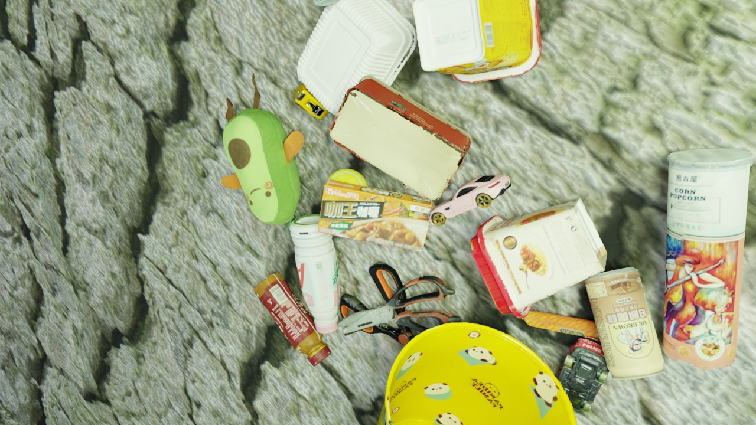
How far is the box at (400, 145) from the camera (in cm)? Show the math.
Opposite edges: (342, 102), (457, 171)
Actual size across the view ≈ 17.0 cm
Size in the image = √((457 - 342)² + (171 - 102)²) = 134 px
Focal length ≈ 540 px
Distance = focal length × actual size / size in the image = 540 × 17.0 / 134 = 68.5 cm
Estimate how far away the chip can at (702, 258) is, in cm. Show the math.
Opposite edges: (709, 148), (704, 369)
Actual size across the view ≈ 22.4 cm
Size in the image = √((709 - 704)² + (369 - 148)²) = 221 px
Distance = focal length × actual size / size in the image = 540 × 22.4 / 221 = 54.7 cm
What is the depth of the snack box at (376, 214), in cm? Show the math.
Opposite edges: (321, 205), (429, 226)
Actual size across the view ≈ 15.5 cm
Size in the image = √((429 - 321)² + (226 - 205)²) = 110 px
Distance = focal length × actual size / size in the image = 540 × 15.5 / 110 = 76.1 cm
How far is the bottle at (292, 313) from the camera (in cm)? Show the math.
Opposite edges: (265, 279), (323, 359)
Actual size across the view ≈ 17.7 cm
Size in the image = √((323 - 265)² + (359 - 279)²) = 99 px
Distance = focal length × actual size / size in the image = 540 × 17.7 / 99 = 96.5 cm
